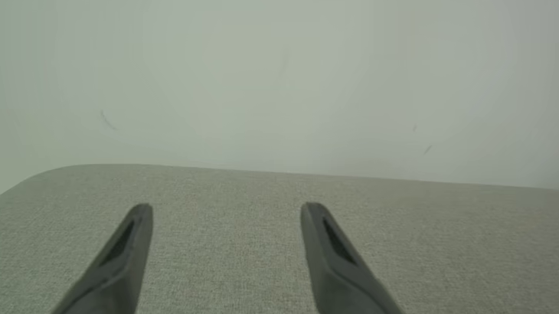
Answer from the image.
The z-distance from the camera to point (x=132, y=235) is 86 millimeters.
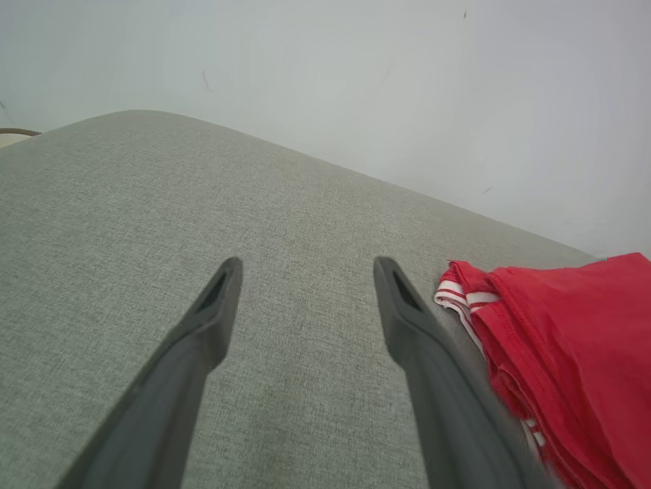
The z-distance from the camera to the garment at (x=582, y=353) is 205 millimeters.
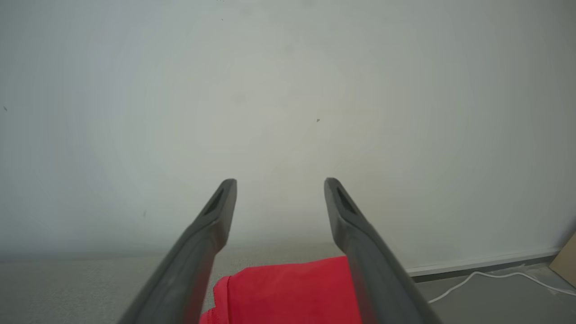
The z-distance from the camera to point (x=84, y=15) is 295 millimeters.
